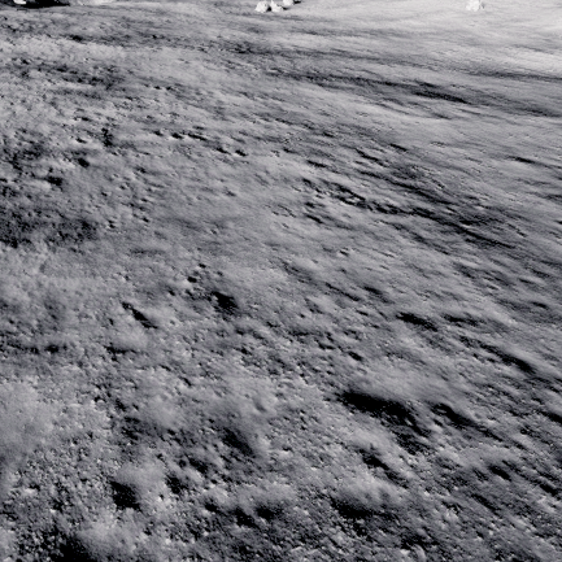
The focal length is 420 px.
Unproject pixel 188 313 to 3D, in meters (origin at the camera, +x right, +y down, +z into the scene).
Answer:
(-2.29, 0.77, 10.53)

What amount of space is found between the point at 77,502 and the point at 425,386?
670 cm

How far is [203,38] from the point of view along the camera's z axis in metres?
54.5

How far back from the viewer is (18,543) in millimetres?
6373

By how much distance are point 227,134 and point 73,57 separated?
25865mm

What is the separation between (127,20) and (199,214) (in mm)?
70654

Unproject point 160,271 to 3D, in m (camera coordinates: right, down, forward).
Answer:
(-3.42, -0.31, 11.89)

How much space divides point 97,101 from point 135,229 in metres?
17.0

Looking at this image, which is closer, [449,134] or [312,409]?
[312,409]

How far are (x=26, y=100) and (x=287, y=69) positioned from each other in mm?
23508

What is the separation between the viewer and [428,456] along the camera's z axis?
7.67m

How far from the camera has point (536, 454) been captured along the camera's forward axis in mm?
7758

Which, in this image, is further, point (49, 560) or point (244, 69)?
point (244, 69)

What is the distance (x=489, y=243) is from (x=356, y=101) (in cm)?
1985

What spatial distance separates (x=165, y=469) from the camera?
288 inches

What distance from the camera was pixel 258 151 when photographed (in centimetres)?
2024

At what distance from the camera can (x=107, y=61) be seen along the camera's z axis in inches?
1452

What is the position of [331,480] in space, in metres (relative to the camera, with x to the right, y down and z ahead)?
(0.86, 3.32, 7.25)

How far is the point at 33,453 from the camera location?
7.45 metres

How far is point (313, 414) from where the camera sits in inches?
326

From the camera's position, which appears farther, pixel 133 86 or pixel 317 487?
pixel 133 86

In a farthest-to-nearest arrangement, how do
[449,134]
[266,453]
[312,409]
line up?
1. [449,134]
2. [312,409]
3. [266,453]

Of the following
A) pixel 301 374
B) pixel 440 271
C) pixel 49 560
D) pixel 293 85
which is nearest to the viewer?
pixel 49 560
